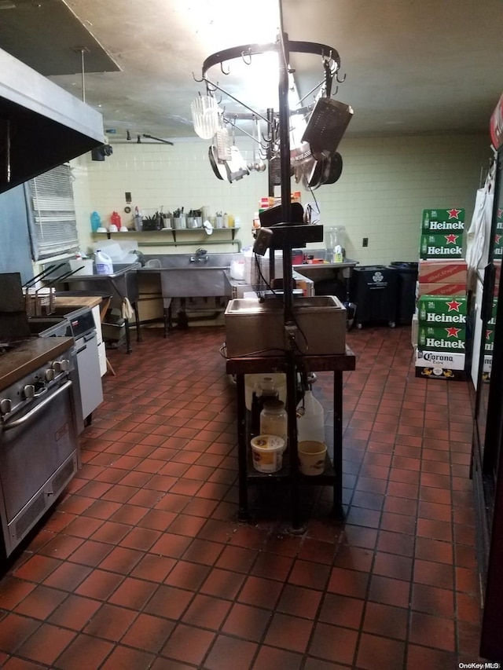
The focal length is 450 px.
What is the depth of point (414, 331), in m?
4.227
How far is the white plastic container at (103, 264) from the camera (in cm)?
460.5
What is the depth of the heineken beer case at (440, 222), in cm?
381.8
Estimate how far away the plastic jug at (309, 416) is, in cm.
228.9
